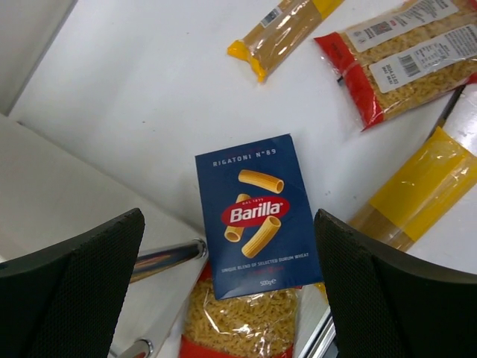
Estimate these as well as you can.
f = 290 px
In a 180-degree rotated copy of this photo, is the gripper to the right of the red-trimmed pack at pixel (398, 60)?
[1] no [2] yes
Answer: [2] yes
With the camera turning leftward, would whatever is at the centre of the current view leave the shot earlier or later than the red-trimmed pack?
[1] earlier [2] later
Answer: [2] later
